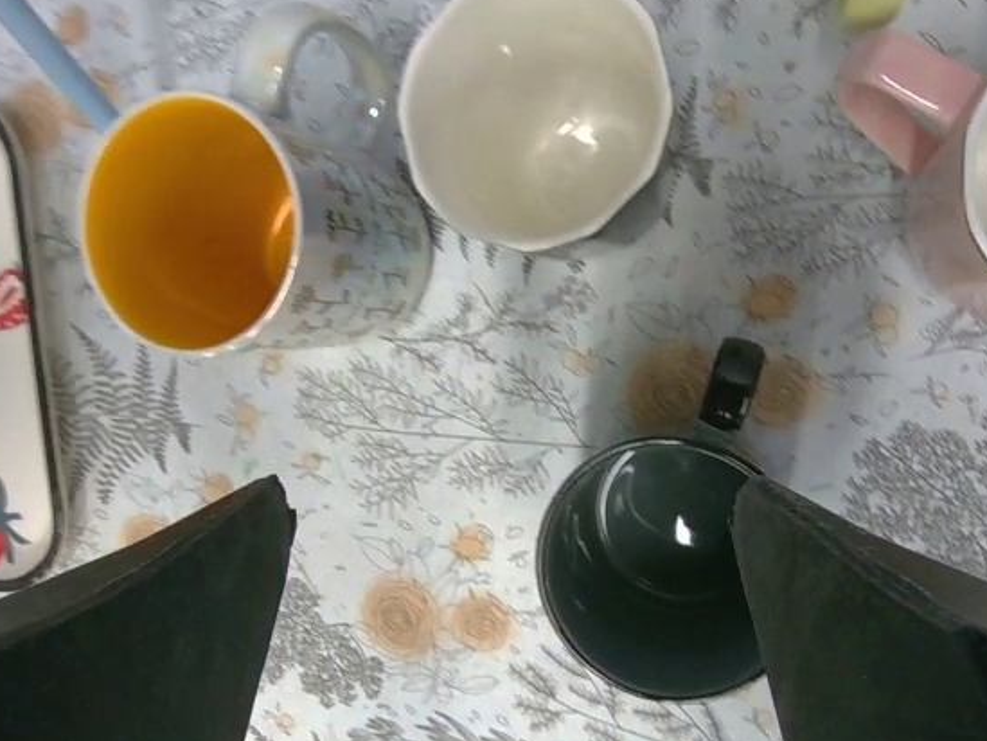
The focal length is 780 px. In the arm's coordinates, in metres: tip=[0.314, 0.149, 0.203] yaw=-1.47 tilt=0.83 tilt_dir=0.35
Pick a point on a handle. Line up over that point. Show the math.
Handle: at (901, 85)
Spot straight below the gripper: (639, 406)
Error right in the picture ≈ 0.084 m
Error up in the picture ≈ 0.098 m
Picture right, in the arm's axes = (cos(yaw), sin(yaw)) = (cos(-1.47), sin(-1.47)) = (0.101, -0.995)
Picture up, in the arm's axes = (-sin(yaw), cos(yaw)) = (0.995, 0.101)
Move = error right · picture right + error up · picture up = 0.084 · (0.101, -0.995) + 0.098 · (0.995, 0.101) = (0.106, -0.074) m
Goal = tip + move = (0.314, 0.149) + (0.106, -0.074) = (0.420, 0.075) m
Length of the move = √(0.106² + (-0.074)²) = 0.129 m
Lined up already (within 0.02 m)? 0.129 ≥ 0.02, so no
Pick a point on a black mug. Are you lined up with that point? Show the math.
Black mug: at (642, 589)
Spot straight below the gripper: (639, 406)
Error right in the picture ≈ 0.003 m
Error up in the picture ≈ -0.079 m
Picture right, in the arm's axes = (cos(yaw), sin(yaw)) = (cos(-1.47), sin(-1.47)) = (0.101, -0.995)
Picture up, in the arm's axes = (-sin(yaw), cos(yaw)) = (0.995, 0.101)
Move = error right · picture right + error up · picture up = 0.003 · (0.101, -0.995) + (-0.079) · (0.995, 0.101) = (-0.078, -0.011) m
Goal = tip + move = (0.314, 0.149) + (-0.078, -0.011) = (0.236, 0.138) m
Length of the move = √((-0.078)² + (-0.011)²) = 0.079 m
Lined up (within 0.02 m)? 0.079 ≥ 0.02, so no
